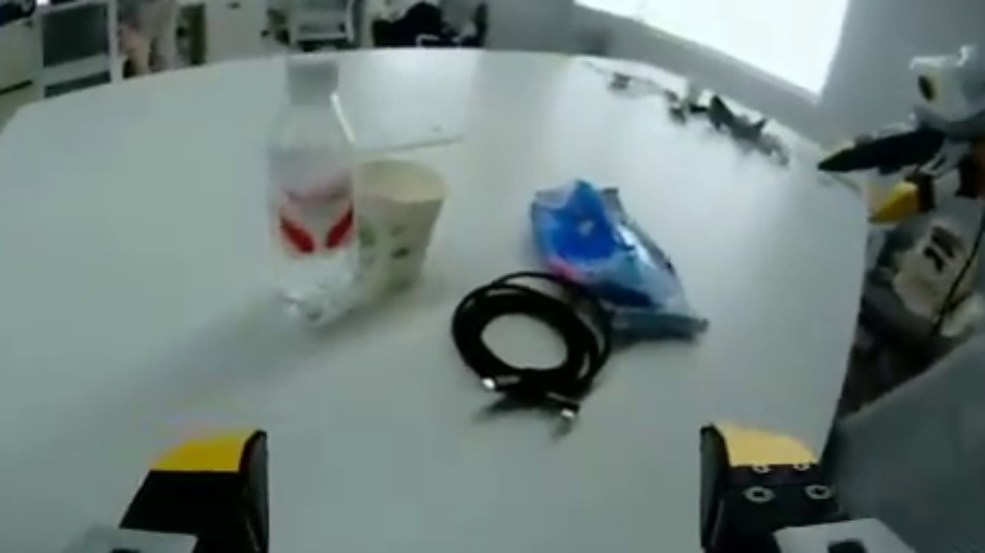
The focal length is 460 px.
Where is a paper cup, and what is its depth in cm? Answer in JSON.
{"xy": [408, 209], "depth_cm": 31.0}
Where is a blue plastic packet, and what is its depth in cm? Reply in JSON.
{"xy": [591, 246], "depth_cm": 38.8}
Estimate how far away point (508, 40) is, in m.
1.522
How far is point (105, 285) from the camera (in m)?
0.287
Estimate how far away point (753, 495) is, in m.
0.069
